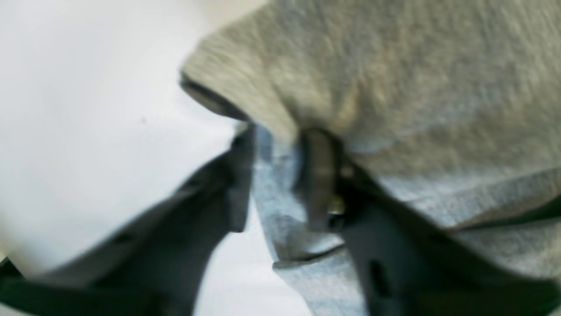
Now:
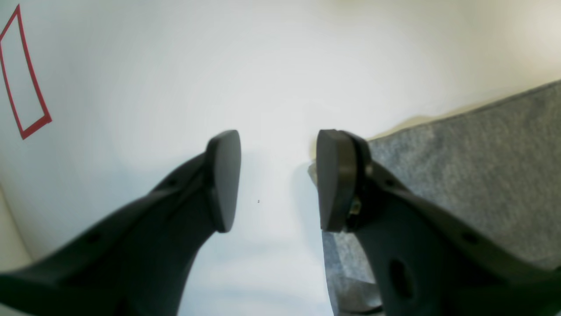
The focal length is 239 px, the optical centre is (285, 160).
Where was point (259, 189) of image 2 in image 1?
[133, 106]
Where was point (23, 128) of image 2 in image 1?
out of view
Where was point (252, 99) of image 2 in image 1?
out of view
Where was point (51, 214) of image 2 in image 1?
out of view
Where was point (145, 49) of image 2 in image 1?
out of view
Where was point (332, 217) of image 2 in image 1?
on the gripper
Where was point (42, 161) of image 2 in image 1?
out of view
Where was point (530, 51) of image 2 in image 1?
out of view
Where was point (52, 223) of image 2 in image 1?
out of view
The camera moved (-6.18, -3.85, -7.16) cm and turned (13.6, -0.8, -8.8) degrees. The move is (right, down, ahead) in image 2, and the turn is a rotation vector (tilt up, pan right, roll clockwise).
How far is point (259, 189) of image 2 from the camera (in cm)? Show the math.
Match in image 1: (133, 106)
Lens distortion: small
Corrected for the turn = (133, 106) rotated by (-13.6, 0.8, 8.8) degrees = (148, 142)
Disparity in x = 148 - 259 = -111 px
Pixels from centre = 148 - 285 = -137 px
Depth = (focal length · move right - pixels from centre · move ahead) / disparity = (239 · (-6.18) - (-137) · (-7.16)) / (-111) = (-1477.02 - 980.92) / (-111) = -2457.94 / (-111) = 22.1 cm
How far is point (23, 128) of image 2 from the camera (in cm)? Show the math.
Match in image 1: out of view, so can't triangulate
Depth ≈ 33.6 cm
